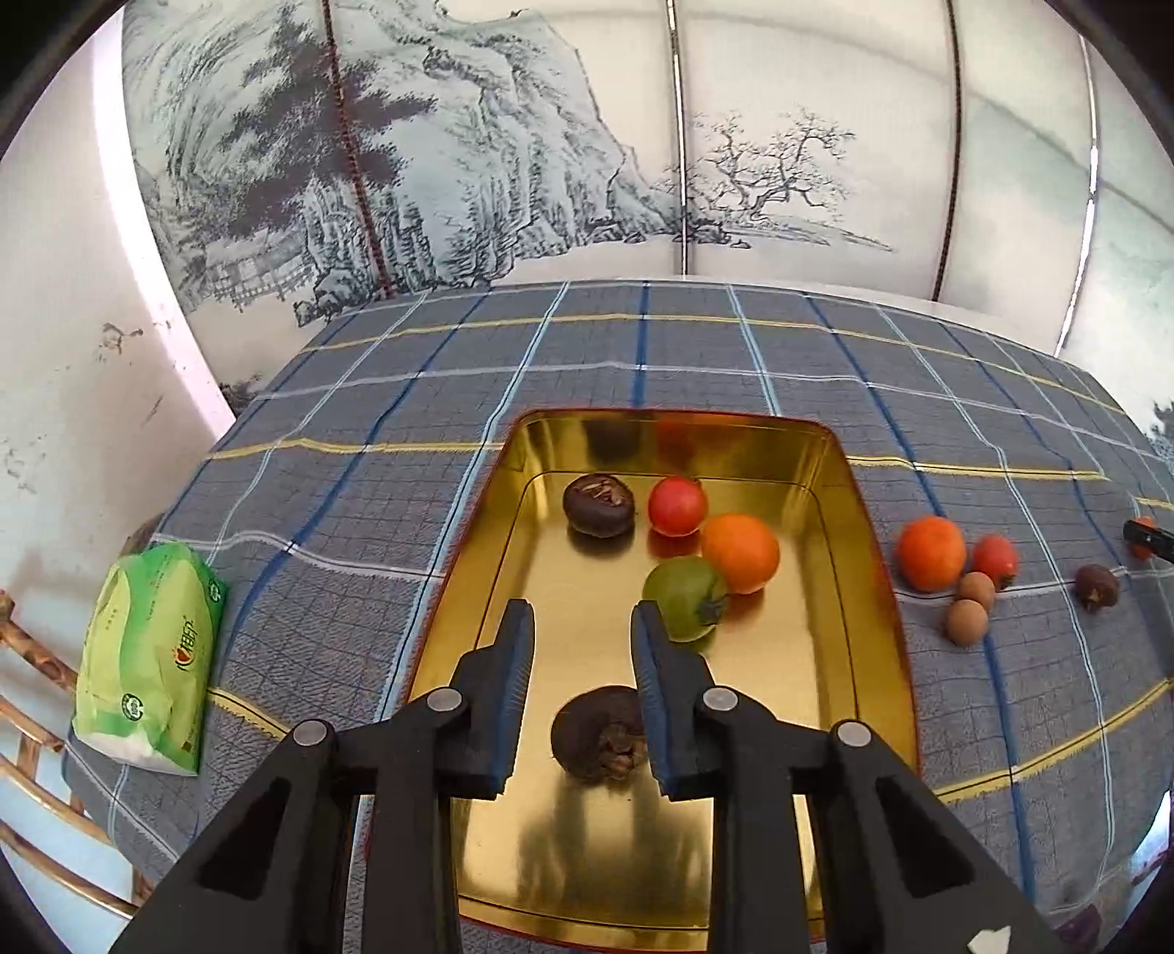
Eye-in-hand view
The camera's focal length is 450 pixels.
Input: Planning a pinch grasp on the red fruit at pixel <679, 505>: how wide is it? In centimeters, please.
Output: About 3.0 cm.
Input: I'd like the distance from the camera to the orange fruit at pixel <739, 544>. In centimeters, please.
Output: Maybe 19.2 cm.
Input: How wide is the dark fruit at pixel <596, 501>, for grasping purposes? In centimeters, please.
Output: My estimate is 3.7 cm.
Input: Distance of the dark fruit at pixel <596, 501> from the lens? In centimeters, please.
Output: I'd say 23.1 cm.
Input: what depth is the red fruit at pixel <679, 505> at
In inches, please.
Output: Its depth is about 8.7 in.
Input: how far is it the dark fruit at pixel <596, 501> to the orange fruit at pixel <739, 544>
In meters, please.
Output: Best guess: 0.076 m.
